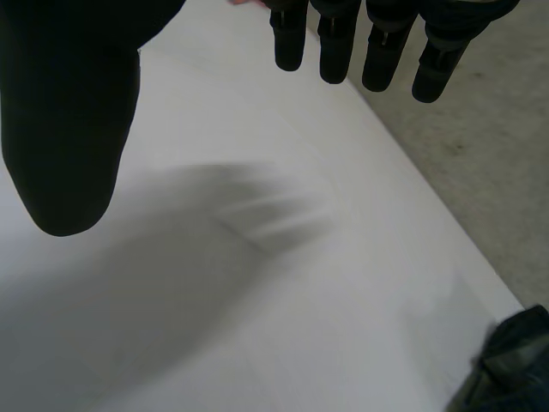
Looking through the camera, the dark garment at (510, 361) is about 27 centimeters away.
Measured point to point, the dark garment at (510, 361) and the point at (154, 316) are 29 centimeters apart.
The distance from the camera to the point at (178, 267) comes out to 17 centimeters.
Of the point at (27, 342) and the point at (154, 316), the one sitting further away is the point at (154, 316).
